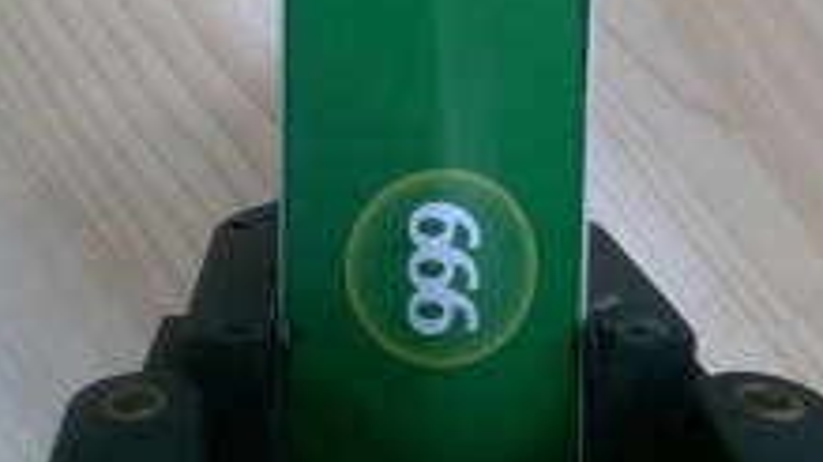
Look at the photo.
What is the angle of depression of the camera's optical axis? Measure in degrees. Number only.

79

